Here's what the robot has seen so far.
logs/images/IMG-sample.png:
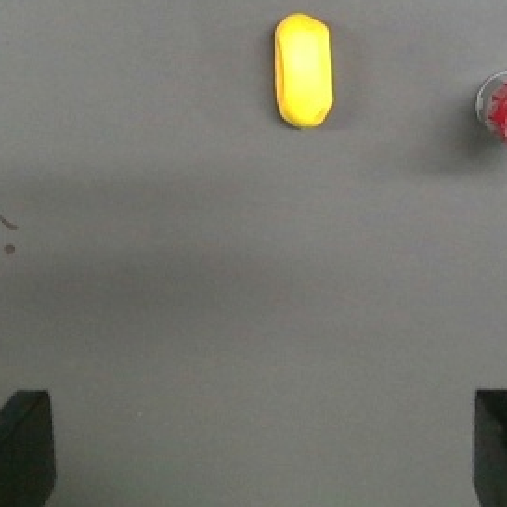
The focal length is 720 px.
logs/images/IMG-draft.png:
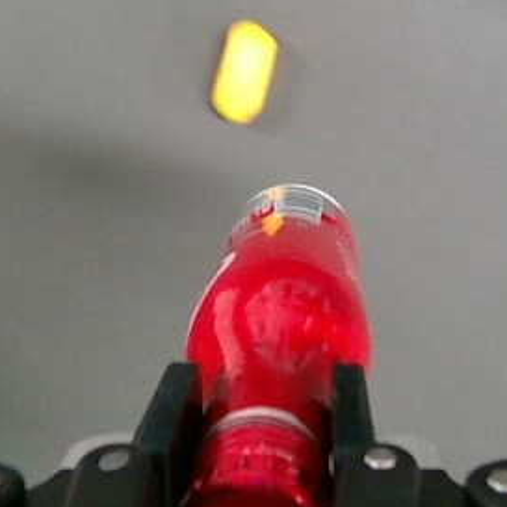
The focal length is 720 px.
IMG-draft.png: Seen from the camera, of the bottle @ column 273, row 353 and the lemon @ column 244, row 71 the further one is the lemon.
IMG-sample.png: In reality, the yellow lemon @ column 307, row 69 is 42 mm wide.
